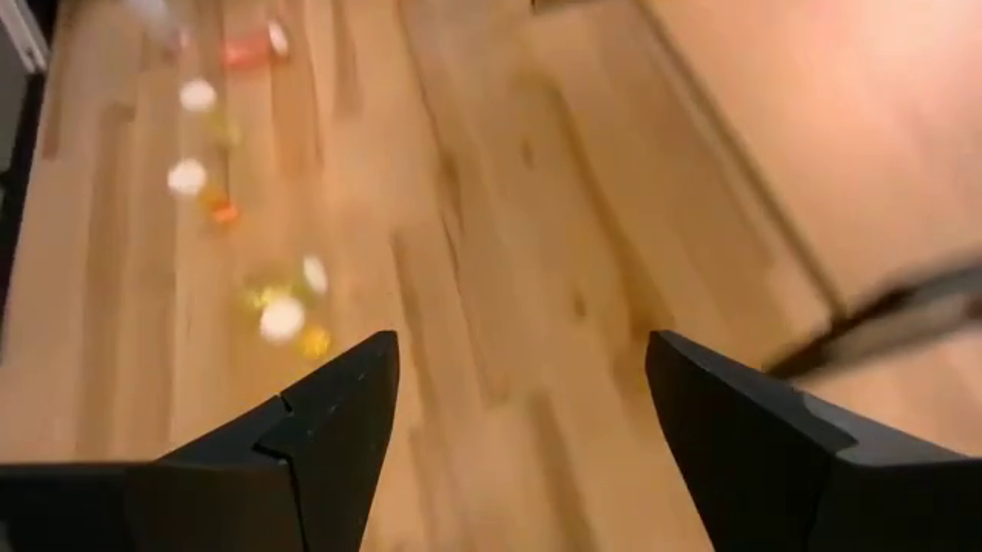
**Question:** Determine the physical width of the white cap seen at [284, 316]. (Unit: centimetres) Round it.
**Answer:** 3

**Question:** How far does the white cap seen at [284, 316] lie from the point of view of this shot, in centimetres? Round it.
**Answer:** 38

